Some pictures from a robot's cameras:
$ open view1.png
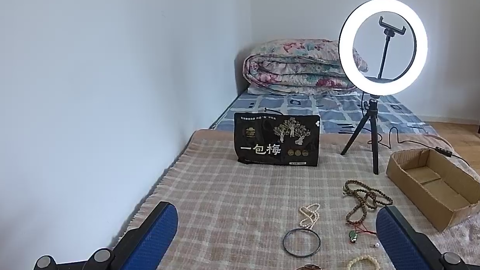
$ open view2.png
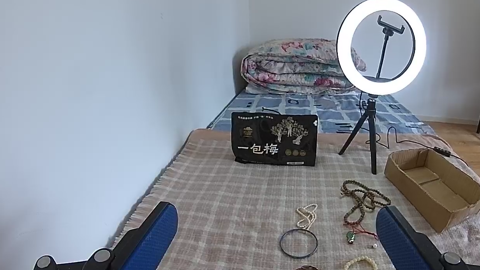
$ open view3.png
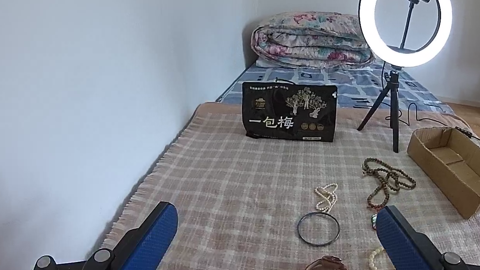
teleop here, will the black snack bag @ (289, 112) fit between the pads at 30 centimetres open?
yep
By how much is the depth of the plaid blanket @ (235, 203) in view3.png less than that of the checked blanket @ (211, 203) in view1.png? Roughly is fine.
9 centimetres
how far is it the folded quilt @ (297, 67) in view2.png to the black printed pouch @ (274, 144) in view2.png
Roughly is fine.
84 centimetres
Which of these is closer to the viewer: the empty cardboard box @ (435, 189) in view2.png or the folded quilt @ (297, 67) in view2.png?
the empty cardboard box
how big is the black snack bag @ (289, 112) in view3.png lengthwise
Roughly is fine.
24 centimetres
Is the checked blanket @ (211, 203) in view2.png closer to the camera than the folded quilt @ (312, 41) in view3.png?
yep
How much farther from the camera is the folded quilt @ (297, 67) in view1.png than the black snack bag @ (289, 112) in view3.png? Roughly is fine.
78 centimetres
